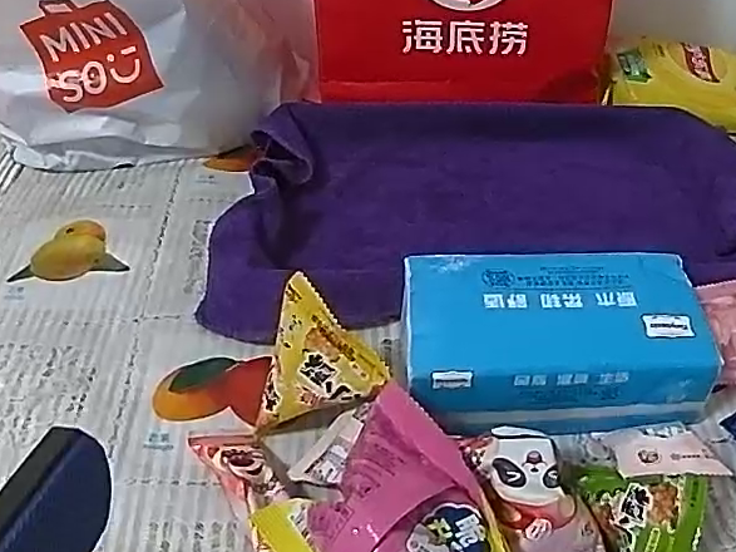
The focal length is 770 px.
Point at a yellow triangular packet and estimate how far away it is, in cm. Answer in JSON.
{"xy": [315, 368], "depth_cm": 35.6}
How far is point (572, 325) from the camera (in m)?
0.371
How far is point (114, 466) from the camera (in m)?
0.357
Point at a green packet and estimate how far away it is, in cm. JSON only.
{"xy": [647, 525], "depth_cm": 29.2}
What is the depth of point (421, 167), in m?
0.584
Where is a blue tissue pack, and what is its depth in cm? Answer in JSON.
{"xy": [559, 336], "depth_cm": 36.5}
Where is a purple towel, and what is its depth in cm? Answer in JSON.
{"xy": [497, 198], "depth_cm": 55.6}
